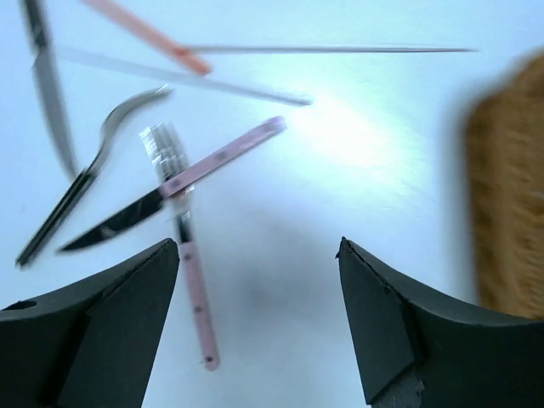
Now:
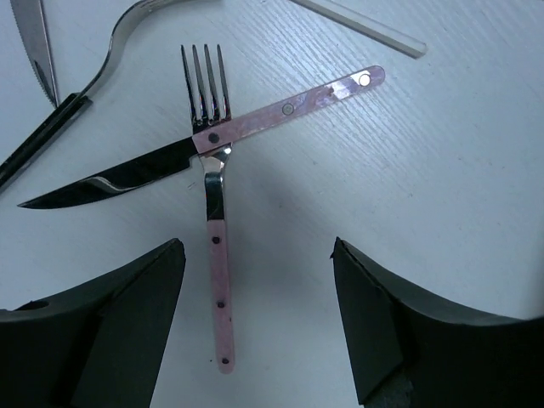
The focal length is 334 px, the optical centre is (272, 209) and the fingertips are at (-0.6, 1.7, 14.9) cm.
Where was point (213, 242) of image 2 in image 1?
[186, 259]
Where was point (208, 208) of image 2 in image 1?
[181, 235]
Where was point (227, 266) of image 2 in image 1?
[201, 278]
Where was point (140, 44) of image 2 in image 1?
[124, 132]
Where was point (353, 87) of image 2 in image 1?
[264, 133]
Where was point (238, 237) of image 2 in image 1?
[206, 254]
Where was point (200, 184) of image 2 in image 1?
[174, 219]
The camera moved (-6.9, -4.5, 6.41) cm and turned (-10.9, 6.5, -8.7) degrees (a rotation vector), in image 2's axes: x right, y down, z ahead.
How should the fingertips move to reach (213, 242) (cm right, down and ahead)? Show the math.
Match in image 1: (186, 259)
Lens distortion: small
With the camera's turn undone = (186, 259) rotated by (10.9, -6.5, 8.7) degrees = (143, 179)
Parallax in x = 143 - 213 = -70 px
Pixels from centre = 143 - 272 = -129 px
Depth = (focal length * move right - pixels from centre * move ahead) / parallax = (334 * (-6.9) - (-129) * 6.41) / (-70) = (-2304.6 - (-826.89)) / (-70) = -1477.71 / (-70) = 21.1 cm
Right of the camera = (x - centre x) * depth / focal length = (213 - 272) * 21.1 / 334 = -3.7 cm
Down from the camera = (y - centre y) * depth / focal length = (242 - 209) * 21.1 / 334 = 2.1 cm
Offset = (right, down, depth) - fingertips = (-3.7, 2.1, 21.1) - (-0.6, 1.7, 14.9) = (-3.1, 0.4, 6.2) cm
Between the fingers? no
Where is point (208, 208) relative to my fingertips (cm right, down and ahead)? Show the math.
Match in image 1: (181, 235)
Lens distortion: small
With the camera's turn undone = (181, 235) rotated by (10.9, -6.5, 8.7) degrees = (140, 153)
Parallax in x = 140 - 208 = -68 px
Pixels from centre = 140 - 272 = -132 px
Depth = (focal length * move right - pixels from centre * move ahead) / parallax = (334 * (-6.9) - (-132) * 6.41) / (-68) = (-2304.6 - (-846.12)) / (-68) = -1458.48 / (-68) = 21.4 cm
Right of the camera = (x - centre x) * depth / focal length = (208 - 272) * 21.4 / 334 = -4.1 cm
Down from the camera = (y - centre y) * depth / focal length = (208 - 209) * 21.4 / 334 = -0.1 cm
Offset = (right, down, depth) - fingertips = (-4.1, -0.1, 21.4) - (-0.6, 1.7, 14.9) = (-3.5, -1.8, 6.5) cm
Between the fingers? no
